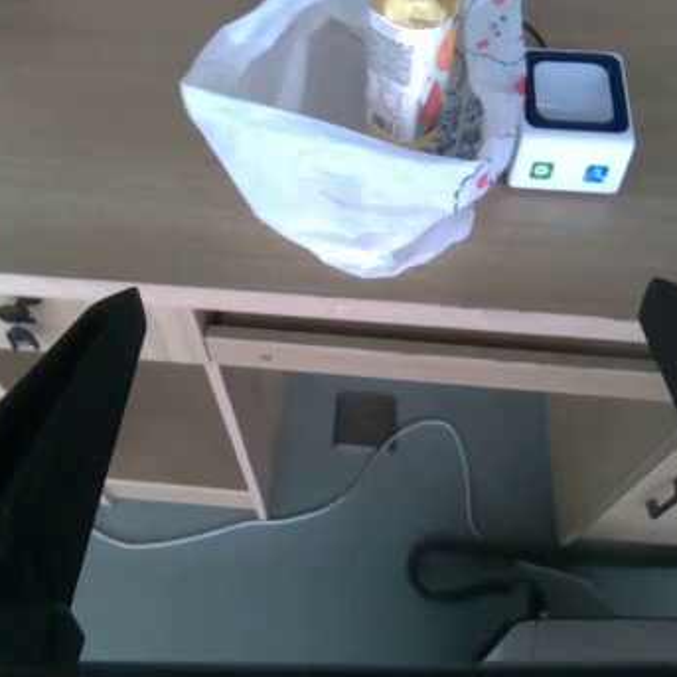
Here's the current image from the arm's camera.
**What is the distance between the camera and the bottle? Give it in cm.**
about 48.0 cm

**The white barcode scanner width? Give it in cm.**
about 8.7 cm

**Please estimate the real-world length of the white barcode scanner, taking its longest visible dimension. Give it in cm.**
about 12.2 cm

